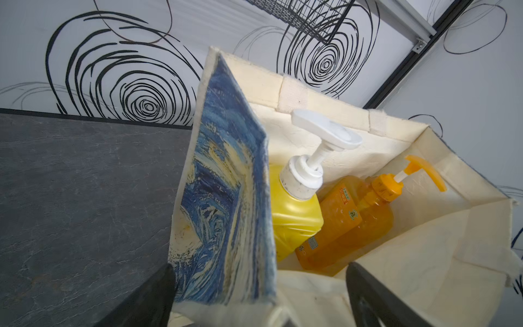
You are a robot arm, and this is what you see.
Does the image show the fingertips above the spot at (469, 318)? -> Yes.
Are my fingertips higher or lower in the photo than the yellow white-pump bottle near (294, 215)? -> In the photo, the fingertips appear lower than the yellow white-pump bottle near (294, 215).
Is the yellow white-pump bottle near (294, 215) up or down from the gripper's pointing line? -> The gripper should go down.
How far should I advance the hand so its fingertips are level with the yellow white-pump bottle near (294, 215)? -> 6.3 centimetres.
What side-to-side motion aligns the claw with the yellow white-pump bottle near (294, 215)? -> Estimate: 3.0 centimetres to the right.
